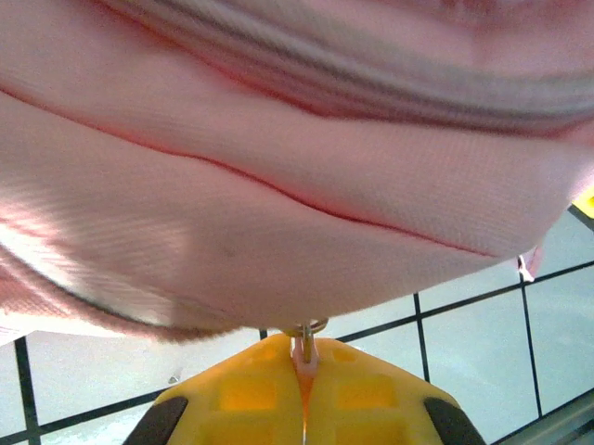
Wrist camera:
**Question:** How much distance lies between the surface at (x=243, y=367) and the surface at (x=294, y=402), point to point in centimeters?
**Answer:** 1.6 cm.

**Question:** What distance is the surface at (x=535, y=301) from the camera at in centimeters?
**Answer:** 27.1 cm.

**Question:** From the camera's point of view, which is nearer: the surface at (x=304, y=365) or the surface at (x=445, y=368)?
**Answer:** The surface at (x=304, y=365).

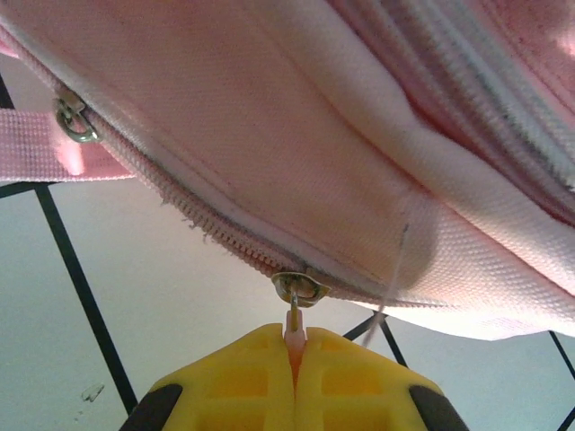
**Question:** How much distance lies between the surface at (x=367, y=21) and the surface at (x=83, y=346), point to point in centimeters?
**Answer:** 12.0 cm.

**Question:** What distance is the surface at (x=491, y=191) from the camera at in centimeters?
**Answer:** 7.2 cm.

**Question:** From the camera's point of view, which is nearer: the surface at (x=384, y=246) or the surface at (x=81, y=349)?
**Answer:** The surface at (x=384, y=246).

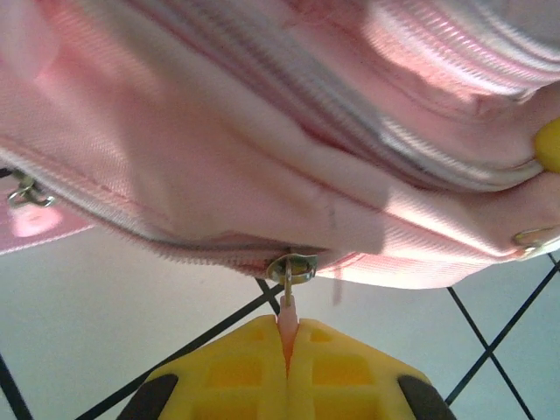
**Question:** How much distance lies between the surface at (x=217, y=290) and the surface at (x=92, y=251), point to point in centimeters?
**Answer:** 5.5 cm.

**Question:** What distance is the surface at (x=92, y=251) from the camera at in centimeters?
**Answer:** 14.1 cm.

